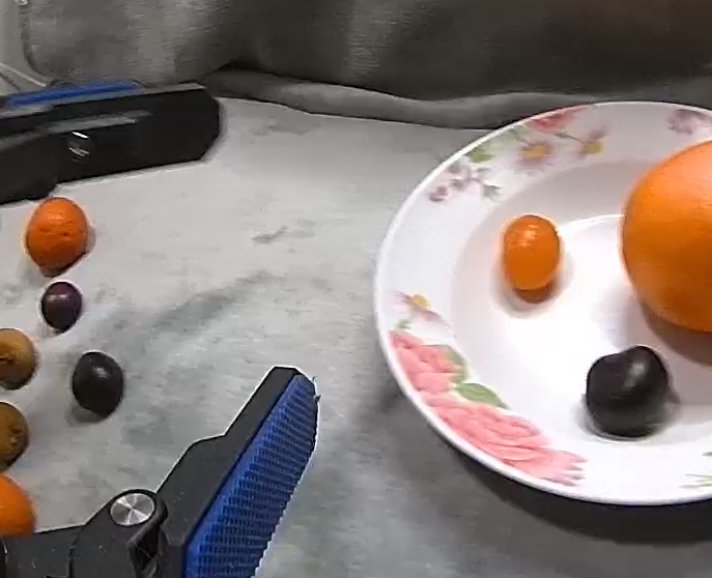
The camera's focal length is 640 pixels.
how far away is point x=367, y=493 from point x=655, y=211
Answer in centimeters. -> about 12.6 cm
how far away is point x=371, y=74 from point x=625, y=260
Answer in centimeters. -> about 21.2 cm
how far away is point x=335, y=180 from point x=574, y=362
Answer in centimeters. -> about 15.8 cm
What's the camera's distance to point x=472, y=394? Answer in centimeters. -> about 18.9 cm
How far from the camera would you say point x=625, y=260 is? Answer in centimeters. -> about 18.7 cm
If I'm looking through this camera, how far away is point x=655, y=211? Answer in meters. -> about 0.172 m
